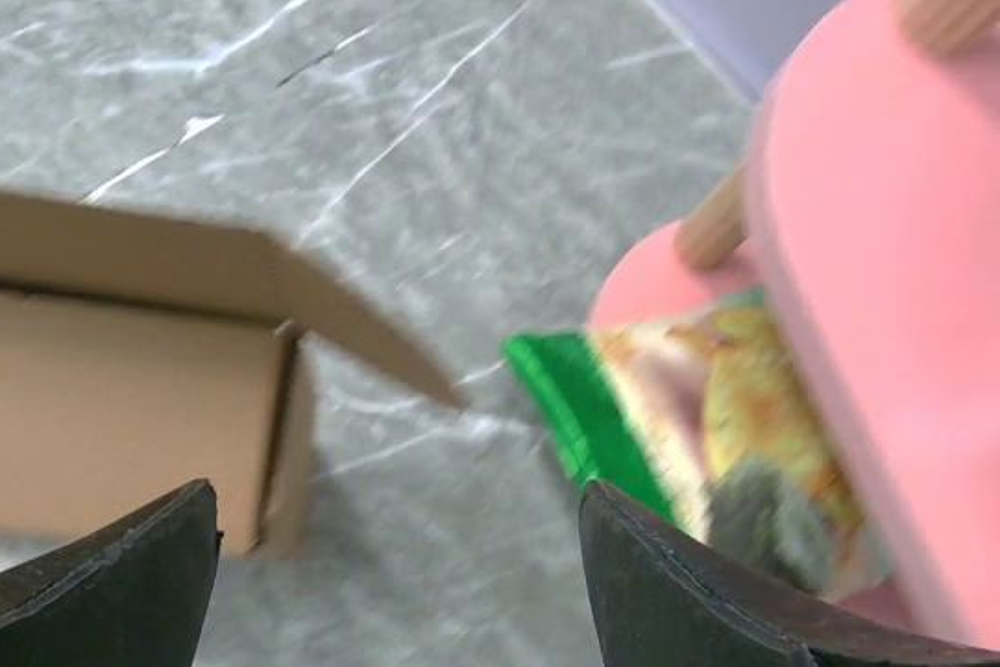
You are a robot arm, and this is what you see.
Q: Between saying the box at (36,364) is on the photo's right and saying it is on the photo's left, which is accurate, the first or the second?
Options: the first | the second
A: the second
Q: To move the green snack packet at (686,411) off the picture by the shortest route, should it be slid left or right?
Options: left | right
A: right
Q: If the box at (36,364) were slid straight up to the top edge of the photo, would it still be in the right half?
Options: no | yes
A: no
